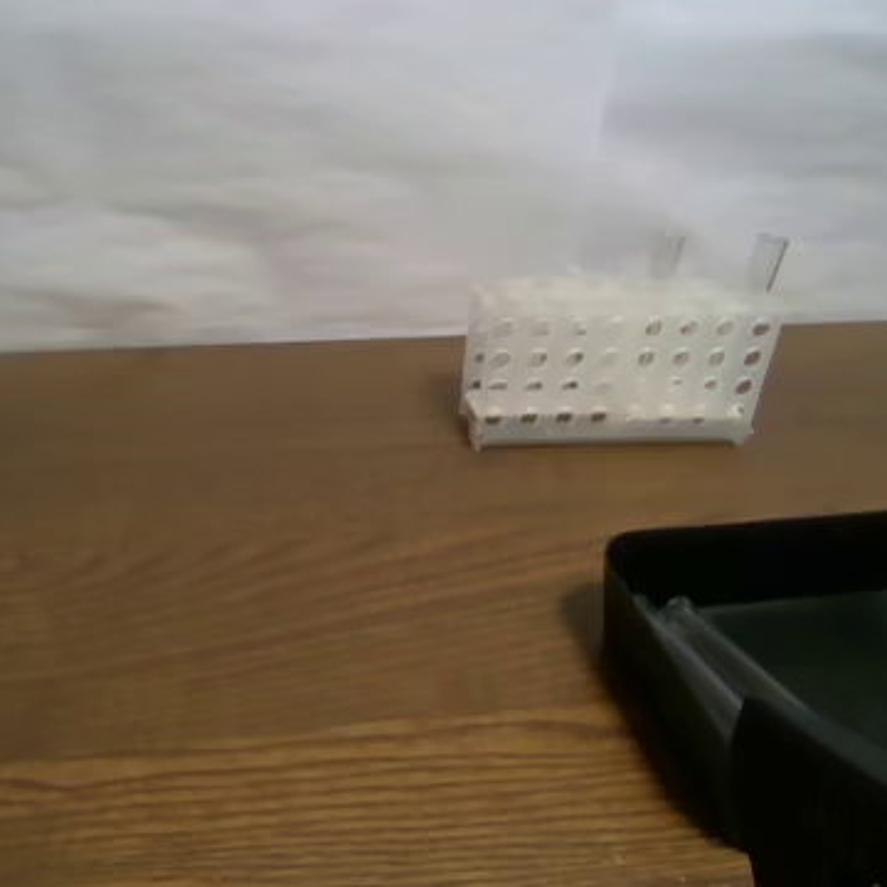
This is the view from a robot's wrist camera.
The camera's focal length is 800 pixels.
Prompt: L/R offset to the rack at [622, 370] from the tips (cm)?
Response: 14.9 centimetres to the right

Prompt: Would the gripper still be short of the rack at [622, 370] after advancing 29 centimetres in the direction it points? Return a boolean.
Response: true

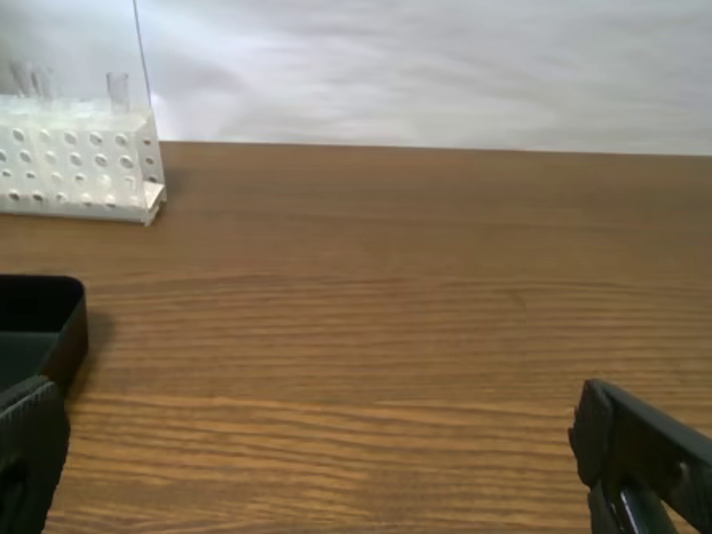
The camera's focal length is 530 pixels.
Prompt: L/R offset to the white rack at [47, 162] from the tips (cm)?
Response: 23.8 centimetres to the left

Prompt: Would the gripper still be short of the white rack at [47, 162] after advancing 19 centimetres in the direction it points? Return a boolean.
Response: true

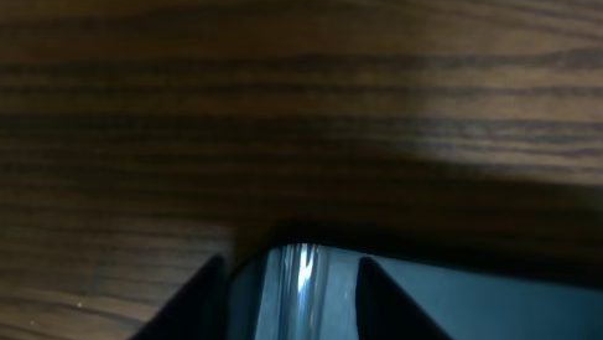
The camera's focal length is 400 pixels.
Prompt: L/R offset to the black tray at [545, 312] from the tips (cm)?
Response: 9.3 centimetres to the right

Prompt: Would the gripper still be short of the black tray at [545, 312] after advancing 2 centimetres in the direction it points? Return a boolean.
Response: true

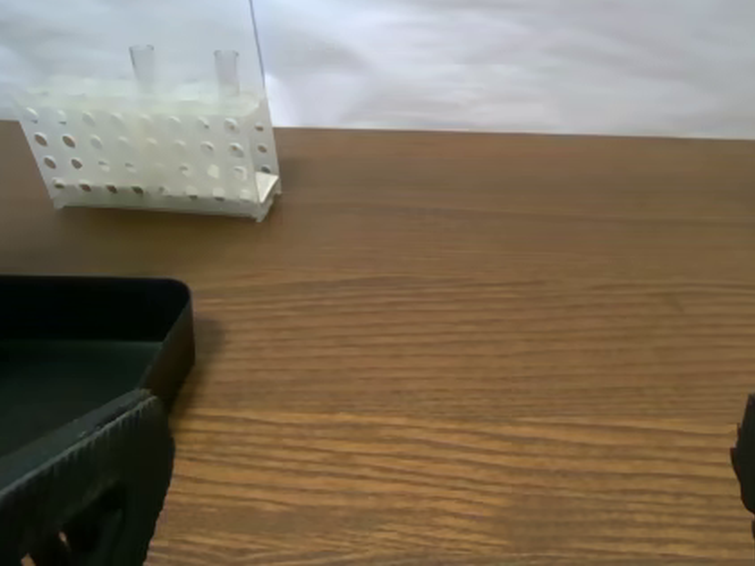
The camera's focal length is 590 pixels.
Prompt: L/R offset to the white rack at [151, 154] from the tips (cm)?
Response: 23.8 centimetres to the left

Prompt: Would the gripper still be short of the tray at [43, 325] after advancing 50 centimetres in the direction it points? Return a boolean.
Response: false

